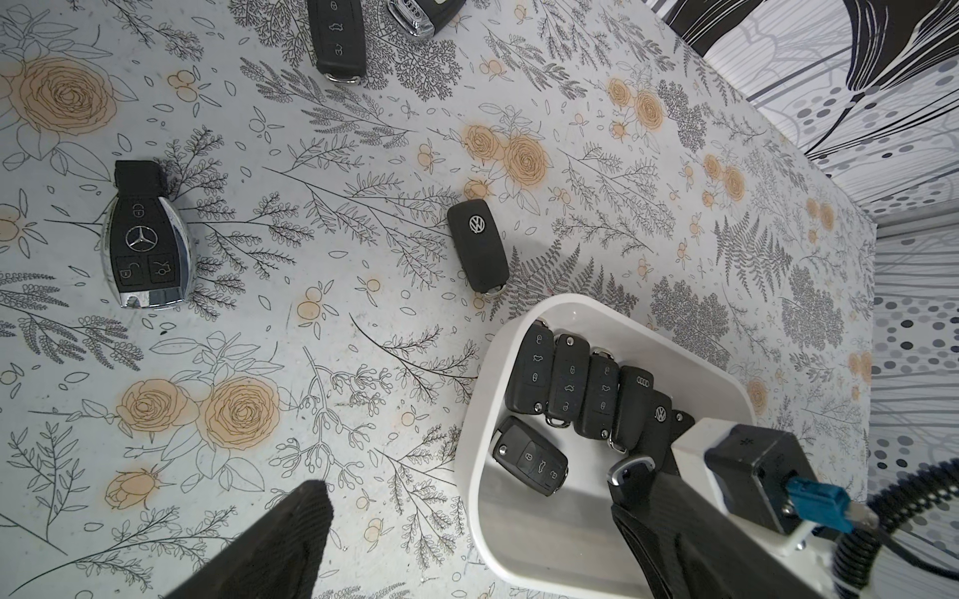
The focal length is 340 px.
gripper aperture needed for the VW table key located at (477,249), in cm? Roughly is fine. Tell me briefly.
The VW table key located at (477,249) measures 4 cm across.
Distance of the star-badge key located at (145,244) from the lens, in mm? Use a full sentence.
The depth of the star-badge key located at (145,244) is 176 mm.
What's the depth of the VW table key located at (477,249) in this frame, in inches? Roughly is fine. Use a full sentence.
The distance from the camera to the VW table key located at (477,249) is 10 in.
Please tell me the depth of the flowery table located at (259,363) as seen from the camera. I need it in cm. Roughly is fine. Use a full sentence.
The z-distance from the camera to the flowery table located at (259,363) is 20 cm.
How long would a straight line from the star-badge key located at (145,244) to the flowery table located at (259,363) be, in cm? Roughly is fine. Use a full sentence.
The distance from the star-badge key located at (145,244) to the flowery table located at (259,363) is 8 cm.
